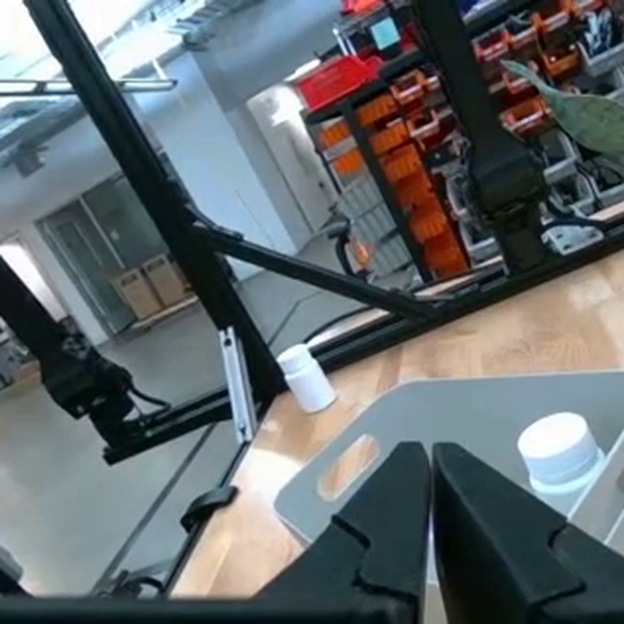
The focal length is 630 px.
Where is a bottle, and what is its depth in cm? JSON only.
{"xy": [312, 390], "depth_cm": 73.7}
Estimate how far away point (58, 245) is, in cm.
498.7
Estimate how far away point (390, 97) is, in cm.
310.3
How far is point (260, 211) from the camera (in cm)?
525.6
